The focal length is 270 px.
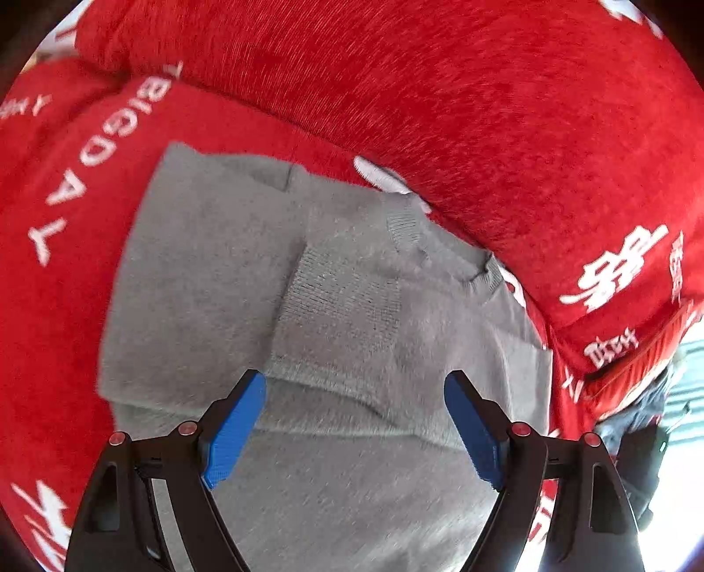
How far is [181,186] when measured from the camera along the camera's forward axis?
123 millimetres

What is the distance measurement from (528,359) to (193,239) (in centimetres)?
35.7

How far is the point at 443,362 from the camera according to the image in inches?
7.31

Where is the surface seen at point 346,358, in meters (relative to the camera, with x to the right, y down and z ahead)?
(-0.004, 0.032, 0.145)

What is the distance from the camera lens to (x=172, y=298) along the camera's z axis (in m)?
0.107

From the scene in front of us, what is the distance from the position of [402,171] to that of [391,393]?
19.0 centimetres

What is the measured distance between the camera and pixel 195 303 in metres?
0.114

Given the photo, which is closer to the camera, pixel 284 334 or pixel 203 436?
pixel 203 436

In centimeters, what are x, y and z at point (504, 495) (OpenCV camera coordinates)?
(3.7, 4.8, 4.6)

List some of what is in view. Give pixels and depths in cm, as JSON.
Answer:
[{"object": "sweater", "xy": [334, 309], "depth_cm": 15.5}, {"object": "cover", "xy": [485, 110], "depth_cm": 14.4}]

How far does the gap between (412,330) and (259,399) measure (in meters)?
0.112

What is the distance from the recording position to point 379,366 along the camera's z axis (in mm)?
156

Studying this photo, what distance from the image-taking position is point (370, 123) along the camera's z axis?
18.1 cm

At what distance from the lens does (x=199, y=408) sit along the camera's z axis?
0.103 meters

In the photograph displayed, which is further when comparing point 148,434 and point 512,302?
point 512,302

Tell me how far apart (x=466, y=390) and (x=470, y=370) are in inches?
4.76

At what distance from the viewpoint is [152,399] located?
8.9 cm

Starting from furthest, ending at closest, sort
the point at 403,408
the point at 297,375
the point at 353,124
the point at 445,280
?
the point at 445,280 → the point at 353,124 → the point at 403,408 → the point at 297,375
